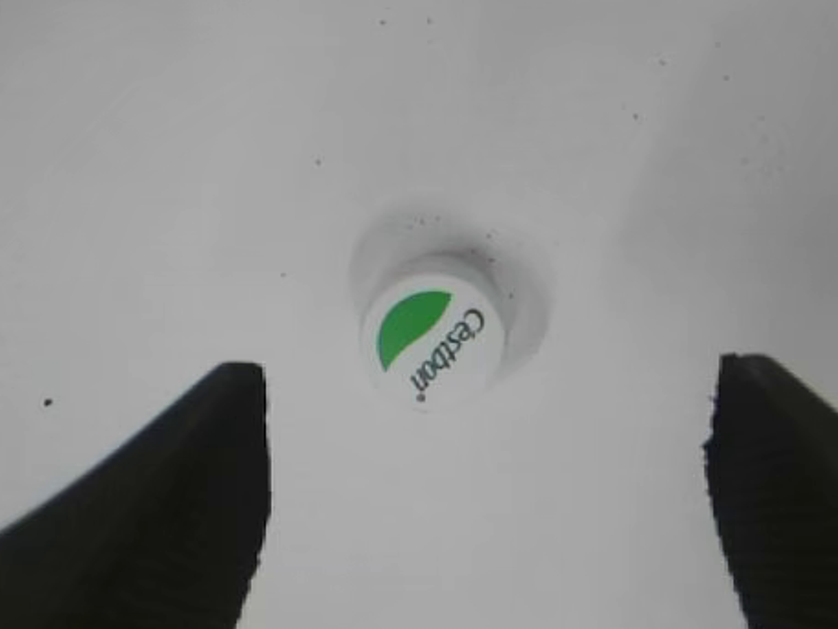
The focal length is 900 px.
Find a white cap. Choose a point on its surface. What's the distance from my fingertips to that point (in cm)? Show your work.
Where the fingertips would meet: pixel (496, 426), depth ≈ 12.1 cm
White cap: pixel (433, 327), depth ≈ 18.6 cm
Ahead = object depth - fingertip depth = 18.6 - 12.1 = 6.5 cm
Right of the fingertips ≈ -1.4 cm
Down from the fingertips ≈ -0.7 cm
Straight-line distance = √(ahead² + right² + down²) = √(6.5² + (-1.4)² + (-0.7)²) = 6.7 cm
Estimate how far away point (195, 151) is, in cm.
18.7
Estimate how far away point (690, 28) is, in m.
0.184
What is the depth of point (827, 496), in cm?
8.6
